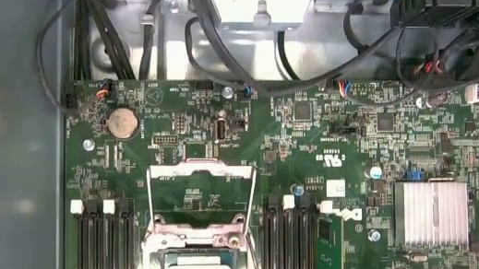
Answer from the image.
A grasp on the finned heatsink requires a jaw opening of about 0.05m.
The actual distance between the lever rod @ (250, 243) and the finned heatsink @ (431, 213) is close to 0.12m.
